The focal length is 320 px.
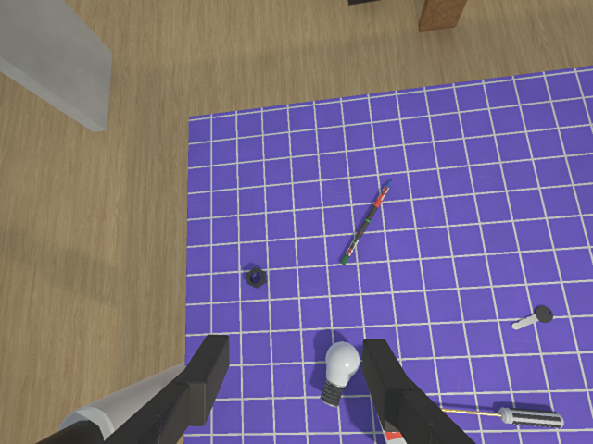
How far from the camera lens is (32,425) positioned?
4.432 feet

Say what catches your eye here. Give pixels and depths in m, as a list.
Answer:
- screwdriver [521, 416]: 0.380 m
- bulb [338, 371]: 0.396 m
- nut [250, 279]: 0.462 m
- pen [365, 224]: 0.461 m
- key [536, 317]: 0.413 m

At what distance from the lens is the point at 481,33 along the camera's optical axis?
1470mm

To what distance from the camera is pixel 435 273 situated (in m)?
0.443

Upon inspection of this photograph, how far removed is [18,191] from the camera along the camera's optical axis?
5.271ft

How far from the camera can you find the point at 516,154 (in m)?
0.463

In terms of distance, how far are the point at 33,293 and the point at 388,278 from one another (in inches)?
66.71

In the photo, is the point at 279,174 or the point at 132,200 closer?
the point at 279,174

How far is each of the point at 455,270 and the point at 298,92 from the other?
51.00 inches

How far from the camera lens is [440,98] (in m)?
0.495

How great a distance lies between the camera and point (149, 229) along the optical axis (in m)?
1.473

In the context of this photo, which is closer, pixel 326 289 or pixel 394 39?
pixel 326 289

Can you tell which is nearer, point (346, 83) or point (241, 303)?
point (241, 303)

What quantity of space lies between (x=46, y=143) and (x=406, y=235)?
74.71 inches

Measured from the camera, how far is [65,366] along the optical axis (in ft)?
4.550

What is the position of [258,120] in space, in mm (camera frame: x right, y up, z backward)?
(-61, 165, -527)

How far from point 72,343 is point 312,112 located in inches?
59.26

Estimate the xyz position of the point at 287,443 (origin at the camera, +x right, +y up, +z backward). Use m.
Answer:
(-0.011, -0.288, -0.421)
